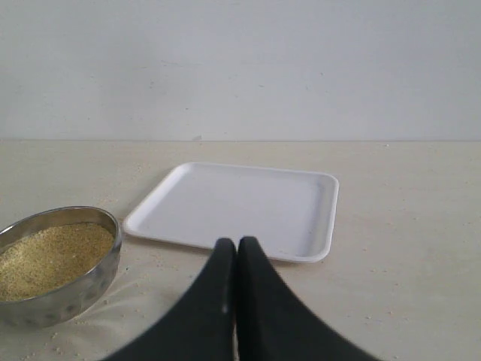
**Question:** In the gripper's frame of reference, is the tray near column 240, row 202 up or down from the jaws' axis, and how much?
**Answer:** 6.2 in down.

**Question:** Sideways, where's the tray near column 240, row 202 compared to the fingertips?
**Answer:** 0.3 in right.

